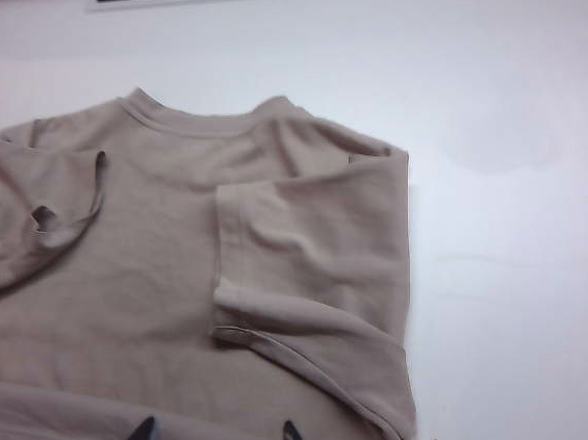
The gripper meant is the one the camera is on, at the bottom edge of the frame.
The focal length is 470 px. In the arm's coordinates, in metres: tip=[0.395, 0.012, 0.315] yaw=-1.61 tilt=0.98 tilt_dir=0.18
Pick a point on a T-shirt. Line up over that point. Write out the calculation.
T-shirt: pixel (198, 273)
Where the gripper would land: (367, 431)
Offset right in the picture ≈ -0.141 m
Offset up in the picture ≈ 0.127 m
Picture right, in the arm's axes = (cos(yaw), sin(yaw)) = (cos(-1.61), sin(-1.61)) = (-0.039, -0.999)
Picture up, in the arm's axes = (-sin(yaw), cos(yaw)) = (0.999, -0.039)
Move = offset right * picture right + offset up * picture up = -0.141 * (-0.039, -0.999) + 0.127 * (0.999, -0.039) = (0.132, 0.136) m
Target = tip + move = (0.395, 0.012) + (0.132, 0.136) = (0.527, 0.148) m
Distance to move = sqrt(0.132^2 + 0.136^2) = 0.190 m
Lined up already (within 0.02 m)? 0.190 >= 0.02, so no
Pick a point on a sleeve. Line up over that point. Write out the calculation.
Sleeve: pixel (311, 293)
Where the gripper would land: (367, 431)
Offset right in the picture ≈ -0.039 m
Offset up in the picture ≈ 0.103 m
Picture right, in the arm's axes = (cos(yaw), sin(yaw)) = (cos(-1.61), sin(-1.61)) = (-0.039, -0.999)
Picture up, in the arm's axes = (-sin(yaw), cos(yaw)) = (0.999, -0.039)
Move = offset right * picture right + offset up * picture up = -0.039 * (-0.039, -0.999) + 0.103 * (0.999, -0.039) = (0.104, 0.035) m
Target = tip + move = (0.395, 0.012) + (0.104, 0.035) = (0.499, 0.047) m
Distance to move = sqrt(0.104^2 + 0.035^2) = 0.110 m
Lined up already (within 0.02 m)? 0.110 >= 0.02, so no
